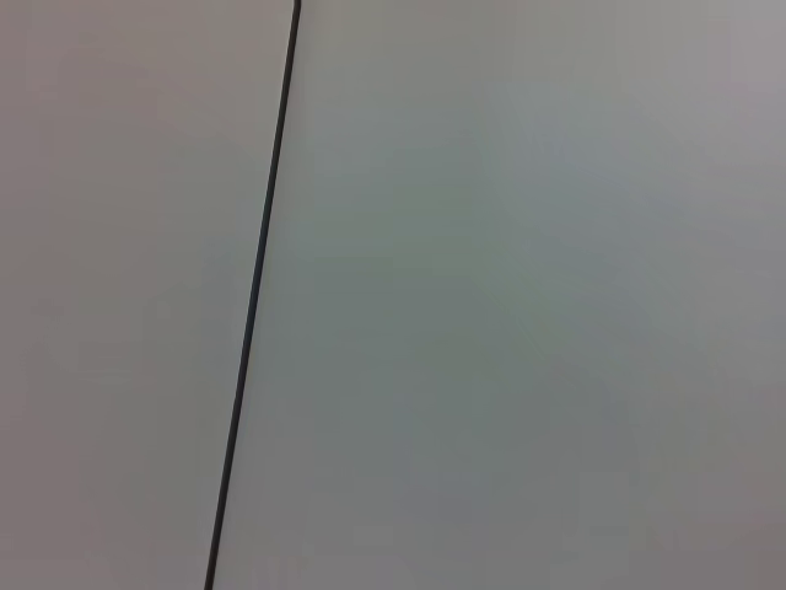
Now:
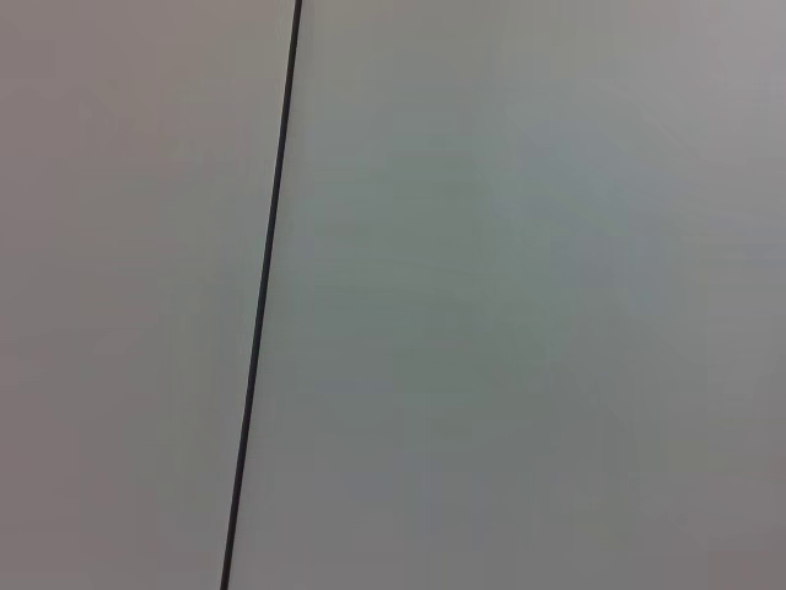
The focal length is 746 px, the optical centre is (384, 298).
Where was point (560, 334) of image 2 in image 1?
[572, 315]
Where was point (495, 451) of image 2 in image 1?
[500, 435]
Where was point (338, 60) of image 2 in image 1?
[345, 19]
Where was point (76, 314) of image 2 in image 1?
[60, 277]
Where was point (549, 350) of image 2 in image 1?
[560, 331]
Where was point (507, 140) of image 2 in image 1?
[522, 109]
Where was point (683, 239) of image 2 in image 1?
[704, 218]
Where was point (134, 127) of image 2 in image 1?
[127, 81]
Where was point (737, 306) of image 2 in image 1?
[758, 291]
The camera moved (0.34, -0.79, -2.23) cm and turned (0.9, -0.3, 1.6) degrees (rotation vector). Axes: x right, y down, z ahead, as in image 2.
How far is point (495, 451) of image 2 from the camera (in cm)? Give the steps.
Same point in image 1: (500, 435)
Lens distortion: small
With the camera's turn undone = (500, 435) rotated by (-0.9, 0.3, -1.6) degrees = (508, 444)
Parallax in x = 508 - 495 = 13 px
Pixels from centre = 508 - 384 = 124 px
Depth = (focal length × move right - pixels from centre × move ahead) / parallax = (746 × 0.34 - 124 × (-2.23)) / 13 = (253.64 - (-276.52)) / 13 = 530.16 / 13 = 40.8 cm
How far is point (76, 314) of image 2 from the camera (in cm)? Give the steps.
Same point in image 1: (60, 277)
Lens distortion: small
With the camera's turn undone = (60, 277) rotated by (-0.9, 0.3, -1.6) degrees = (64, 298)
Parallax in y = 298 - 314 = -16 px
Pixels from centre = 298 - 298 = 0 px
Depth = (focal length × move down - pixels from centre × move ahead) / parallax = (746 × (-0.79) - 0 × (-2.23)) / (-16) = (-589.34 - 0) / (-16) = -589.34 / (-16) = 36.8 cm
